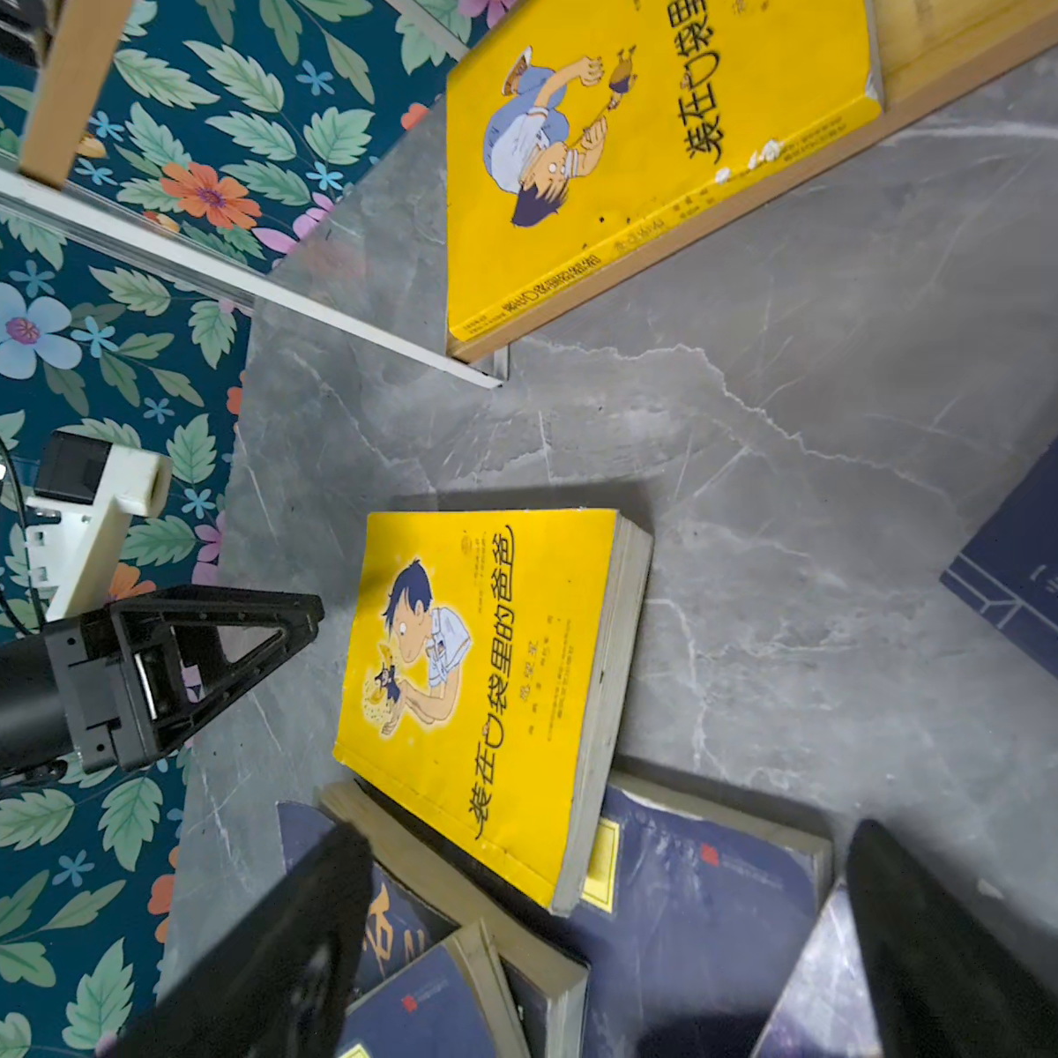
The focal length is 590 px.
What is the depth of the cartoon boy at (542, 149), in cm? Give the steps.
Actual size ≈ 7.0 cm
Edges: (529, 227), (556, 71)
Size in the image = √((556 - 529)² + (227 - 71)²) = 158 px
Depth = focal length × actual size / size in the image = 590 × 7.0 / 158 = 26.1 cm
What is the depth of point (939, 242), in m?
0.20
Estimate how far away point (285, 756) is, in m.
0.45
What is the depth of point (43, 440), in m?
0.59
